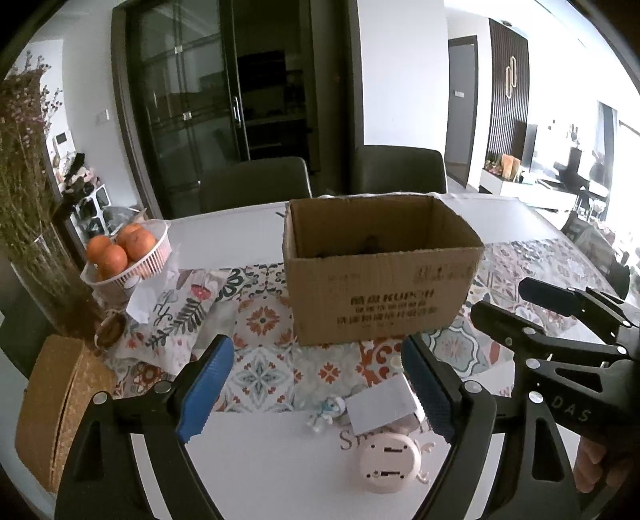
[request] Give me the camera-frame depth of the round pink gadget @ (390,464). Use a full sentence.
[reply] The round pink gadget @ (390,464) is at a depth of 17.8 centimeters.
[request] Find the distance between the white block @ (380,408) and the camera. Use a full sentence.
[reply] From the viewpoint of this photo, the white block @ (380,408) is 23.1 centimeters away.
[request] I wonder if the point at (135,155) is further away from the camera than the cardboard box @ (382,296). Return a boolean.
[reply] True
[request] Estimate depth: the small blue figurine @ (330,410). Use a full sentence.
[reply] The estimated depth of the small blue figurine @ (330,410) from the camera is 24.0 centimeters.
